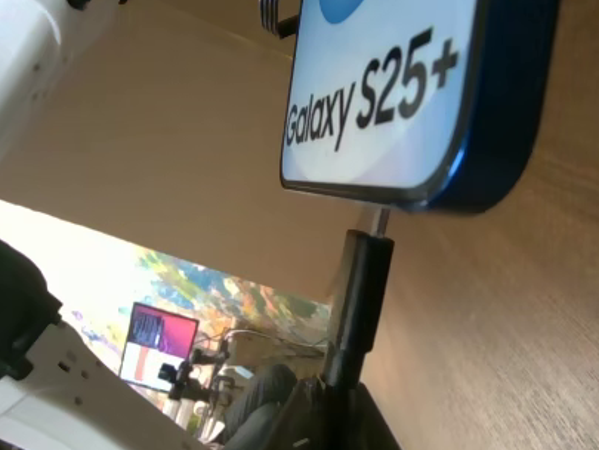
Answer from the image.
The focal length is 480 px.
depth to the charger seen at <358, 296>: 0.091m
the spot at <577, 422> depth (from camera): 0.263m
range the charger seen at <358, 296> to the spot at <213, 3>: 0.779m
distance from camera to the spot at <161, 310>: 2.128m
